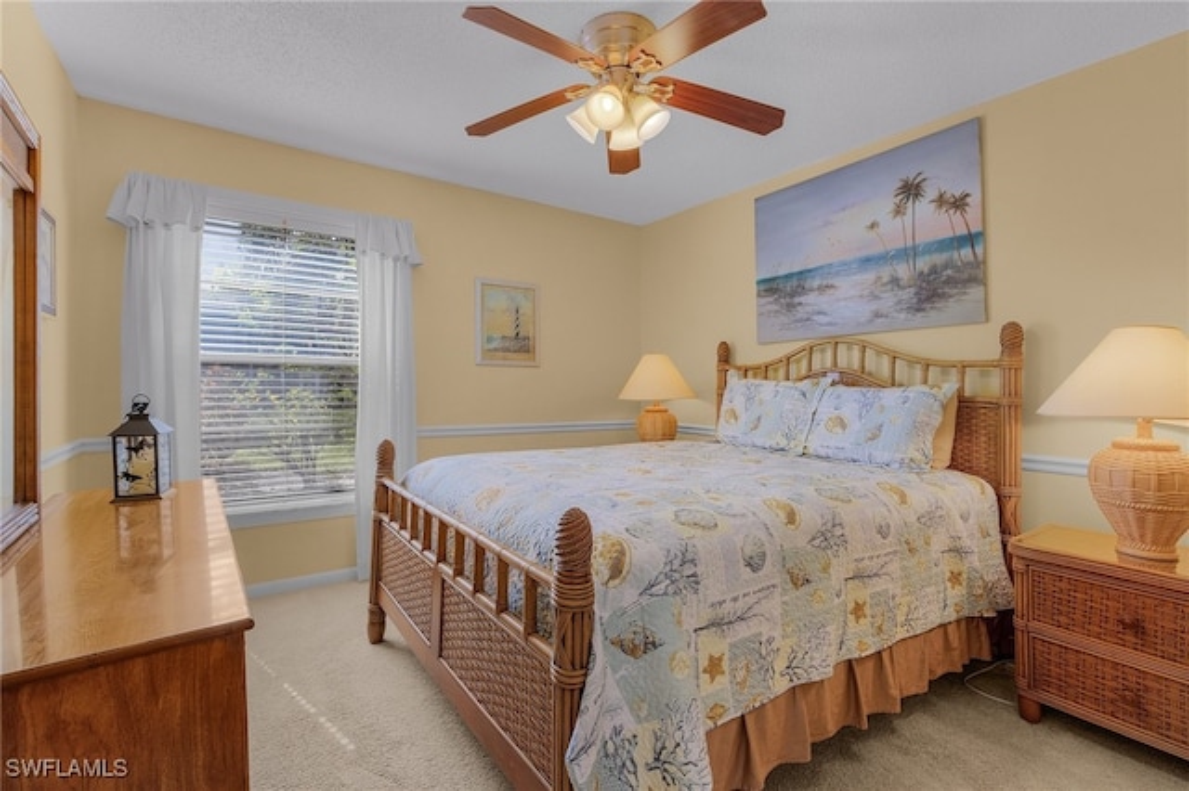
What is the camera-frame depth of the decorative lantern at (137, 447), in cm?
167.8
